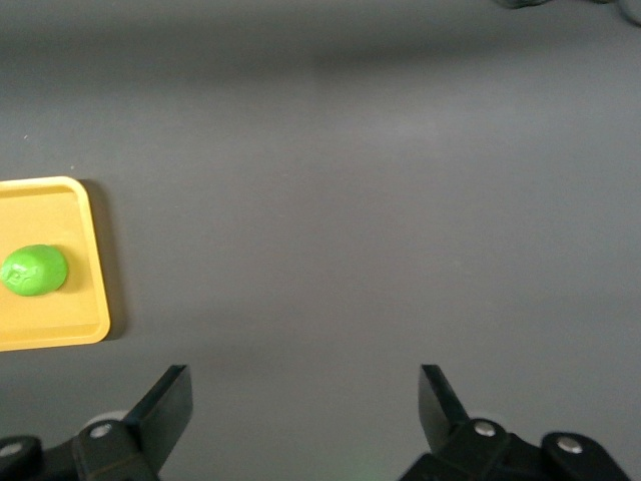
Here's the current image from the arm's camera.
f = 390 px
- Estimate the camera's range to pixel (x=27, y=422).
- 66.0 centimeters.
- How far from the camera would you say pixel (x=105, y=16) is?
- I'd say 56.7 centimeters.
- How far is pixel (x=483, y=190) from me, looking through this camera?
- Pixel (x=483, y=190) sits about 60.7 centimeters away.
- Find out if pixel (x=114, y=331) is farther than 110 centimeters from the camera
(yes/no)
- No.
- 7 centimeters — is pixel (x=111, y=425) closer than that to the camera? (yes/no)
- No.
